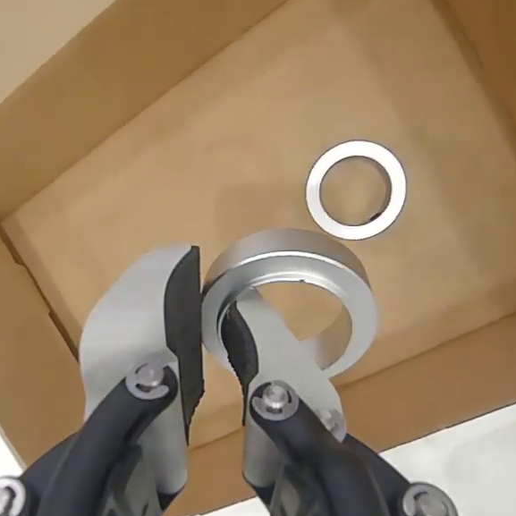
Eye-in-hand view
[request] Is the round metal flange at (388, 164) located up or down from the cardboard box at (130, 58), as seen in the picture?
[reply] Down
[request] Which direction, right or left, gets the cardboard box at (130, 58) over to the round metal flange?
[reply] Right
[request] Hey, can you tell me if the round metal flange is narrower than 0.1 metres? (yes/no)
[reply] Yes
